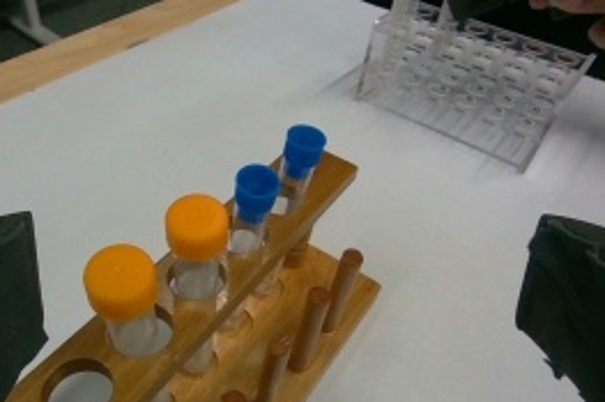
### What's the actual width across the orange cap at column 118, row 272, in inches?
0.8 in.

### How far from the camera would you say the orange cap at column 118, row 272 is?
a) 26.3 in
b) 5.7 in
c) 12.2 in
b)

